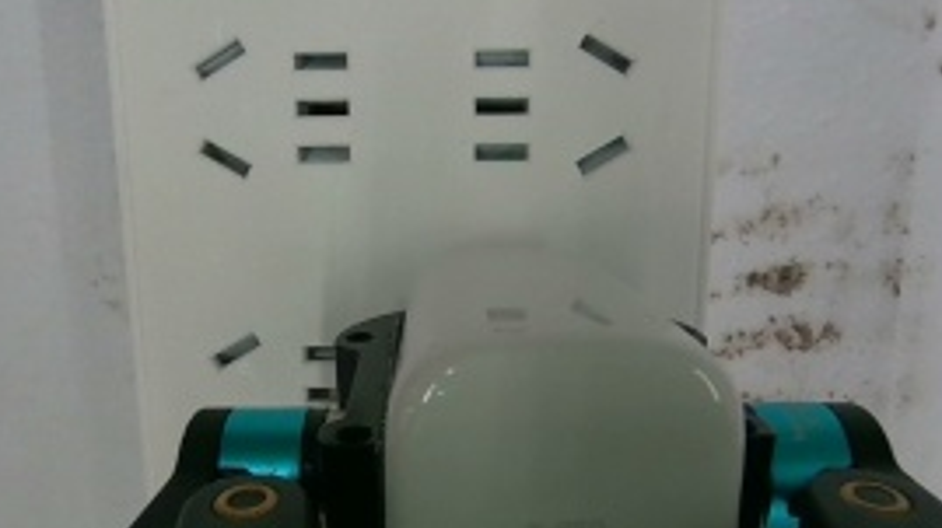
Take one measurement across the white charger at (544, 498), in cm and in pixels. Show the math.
Real size ≈ 3.0 cm
Opposite edges: (386, 498), (740, 498)
Apparent size = 740 − 386 = 354 px
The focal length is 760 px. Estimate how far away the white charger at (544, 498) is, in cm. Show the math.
Distance = focal length × real size ÷ apparent size = 760 × 3.0 ÷ 354 = 6.4 cm
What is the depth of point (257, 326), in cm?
11.4
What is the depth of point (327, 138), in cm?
10.7
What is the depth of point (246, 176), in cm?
10.9
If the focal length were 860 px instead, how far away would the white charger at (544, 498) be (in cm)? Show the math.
Distance = focal length × real size ÷ apparent size = 860 × 3.0 ÷ 354 = 7.3 cm
